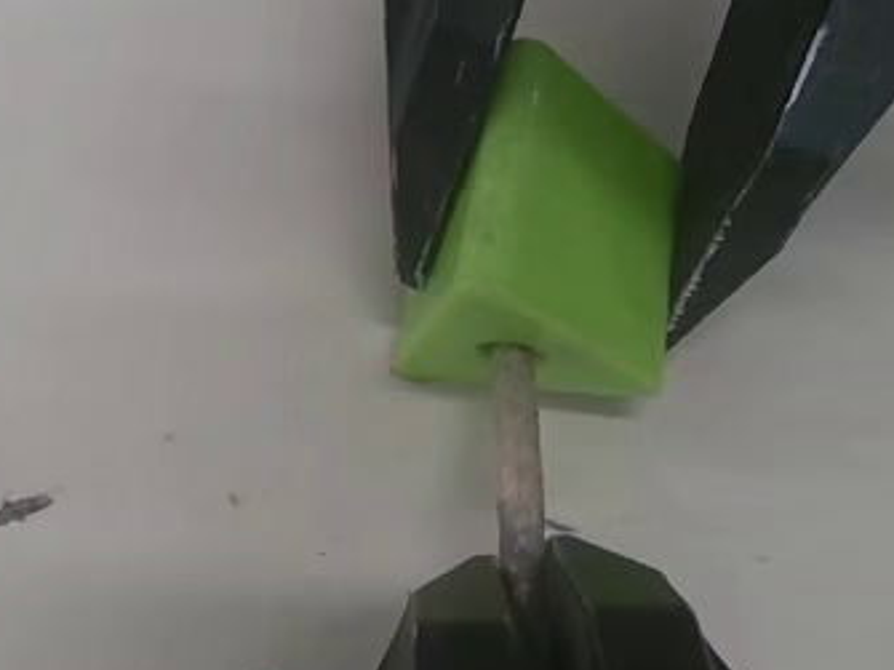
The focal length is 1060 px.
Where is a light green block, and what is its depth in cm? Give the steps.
Pixel: (553, 254)
Endpoints: (531, 347), (554, 52)
Size in the image = sqrt((554 - 531)^2 + (347 - 52)^2) = 296 px
True size: about 3.1 cm
Depth = focal length * true size / size in the image = 1060 * 3.1 / 296 = 11.1 cm
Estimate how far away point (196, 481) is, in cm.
12.1
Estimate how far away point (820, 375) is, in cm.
12.9
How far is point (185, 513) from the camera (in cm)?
12.0
